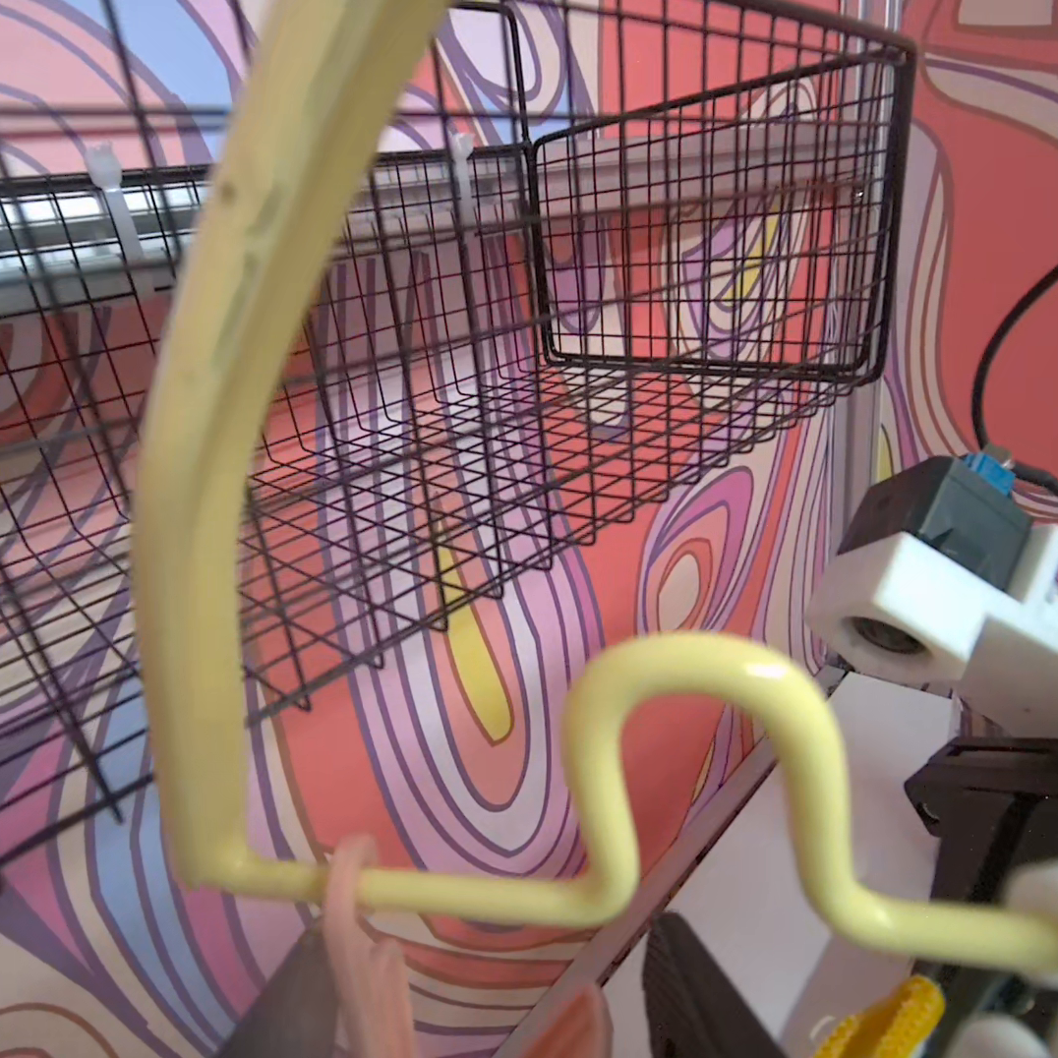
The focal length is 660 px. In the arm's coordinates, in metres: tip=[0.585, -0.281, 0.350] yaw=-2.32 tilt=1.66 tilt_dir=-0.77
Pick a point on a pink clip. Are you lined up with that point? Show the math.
Pink clip: at (553, 1043)
Going straight down, the gripper lands at: (496, 952)
Offset right in the image ≈ 0.006 m
Offset up in the image ≈ -0.002 m
Image right, in the arm's axes = (cos(yaw), sin(yaw)) = (cos(-2.32), sin(-2.32)) = (-0.681, -0.732)
Image up, in the arm's axes = (-sin(yaw), cos(yaw)) = (0.732, -0.681)
Move = offset right × image right + offset up × image up = 0.006 × (-0.681, -0.732) + (-0.002) × (0.732, -0.681) = (-0.006, -0.003) m
New position = tip + move = (0.585, -0.281) + (-0.006, -0.003) = (0.579, -0.284) m
Length of the move = √((-0.006)² + (-0.003)²) = 0.007 m
Lined up (within 0.02 m)? 0.007 < 0.02, so yes
